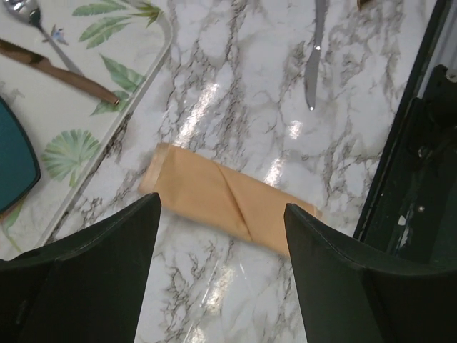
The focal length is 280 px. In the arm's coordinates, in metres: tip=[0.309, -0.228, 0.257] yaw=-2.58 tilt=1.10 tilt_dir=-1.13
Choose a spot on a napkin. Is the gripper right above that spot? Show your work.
Napkin: pixel (207, 192)
Spot straight below the gripper: (185, 226)
Error right in the image ≈ 0.025 m
Error up in the image ≈ 0.042 m
Image right, in the arm's axes = (cos(yaw), sin(yaw)) = (cos(-2.58), sin(-2.58)) = (-0.846, -0.533)
Image up, in the arm's axes = (-sin(yaw), cos(yaw)) = (0.533, -0.846)
Move = error right * image right + error up * image up = 0.025 * (-0.846, -0.533) + 0.042 * (0.533, -0.846) = (0.001, -0.049) m
Target = tip + move = (0.309, -0.228) + (0.001, -0.049) = (0.310, -0.277) m
Length of the move = sqrt(0.001^2 + (-0.049)^2) = 0.049 m
Lined up (within 0.02 m)? 0.049 >= 0.02, so no
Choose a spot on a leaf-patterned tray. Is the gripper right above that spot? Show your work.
Leaf-patterned tray: pixel (116, 41)
Spot straight below the gripper: (185, 226)
Error right in the image ≈ -0.105 m
Error up in the image ≈ 0.252 m
Image right, in the arm's axes = (cos(yaw), sin(yaw)) = (cos(-2.58), sin(-2.58)) = (-0.846, -0.533)
Image up, in the arm's axes = (-sin(yaw), cos(yaw)) = (0.533, -0.846)
Move = error right * image right + error up * image up = -0.105 * (-0.846, -0.533) + 0.252 * (0.533, -0.846) = (0.223, -0.157) m
Target = tip + move = (0.309, -0.228) + (0.223, -0.157) = (0.532, -0.385) m
Length of the move = sqrt(0.223^2 + (-0.157)^2) = 0.273 m
Lined up (within 0.02 m)? 0.273 >= 0.02, so no
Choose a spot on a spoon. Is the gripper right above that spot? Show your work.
Spoon: pixel (26, 11)
Spot straight below the gripper: (185, 226)
Error right in the image ≈ -0.211 m
Error up in the image ≈ 0.262 m
Image right, in the arm's axes = (cos(yaw), sin(yaw)) = (cos(-2.58), sin(-2.58)) = (-0.846, -0.533)
Image up, in the arm's axes = (-sin(yaw), cos(yaw)) = (0.533, -0.846)
Move = error right * image right + error up * image up = -0.211 * (-0.846, -0.533) + 0.262 * (0.533, -0.846) = (0.318, -0.109) m
Target = tip + move = (0.309, -0.228) + (0.318, -0.109) = (0.627, -0.337) m
Length of the move = sqrt(0.318^2 + (-0.109)^2) = 0.336 m
Lined up (within 0.02 m)? 0.336 >= 0.02, so no
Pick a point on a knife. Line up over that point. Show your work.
Knife: pixel (33, 60)
Spot straight below the gripper: (185, 226)
Error right in the image ≈ -0.200 m
Error up in the image ≈ 0.204 m
Image right, in the arm's axes = (cos(yaw), sin(yaw)) = (cos(-2.58), sin(-2.58)) = (-0.846, -0.533)
Image up, in the arm's axes = (-sin(yaw), cos(yaw)) = (0.533, -0.846)
Move = error right * image right + error up * image up = -0.200 * (-0.846, -0.533) + 0.204 * (0.533, -0.846) = (0.278, -0.066) m
Target = tip + move = (0.309, -0.228) + (0.278, -0.066) = (0.587, -0.294) m
Length of the move = sqrt(0.278^2 + (-0.066)^2) = 0.286 m
Lined up already (within 0.02 m)? 0.286 >= 0.02, so no
